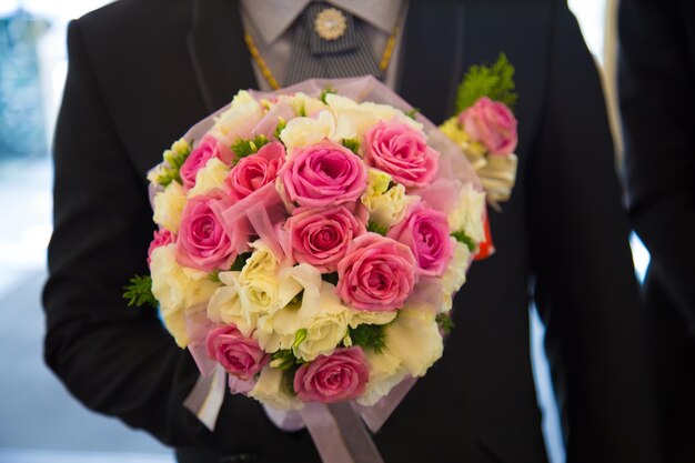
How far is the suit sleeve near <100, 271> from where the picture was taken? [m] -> 1.055 m
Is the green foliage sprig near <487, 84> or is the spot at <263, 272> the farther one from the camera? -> The green foliage sprig near <487, 84>
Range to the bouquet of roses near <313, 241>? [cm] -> 79.7 cm
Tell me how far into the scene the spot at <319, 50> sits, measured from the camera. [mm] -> 1036 mm
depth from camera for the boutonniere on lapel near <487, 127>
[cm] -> 96.1 cm
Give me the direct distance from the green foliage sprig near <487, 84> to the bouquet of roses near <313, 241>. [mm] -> 272 mm
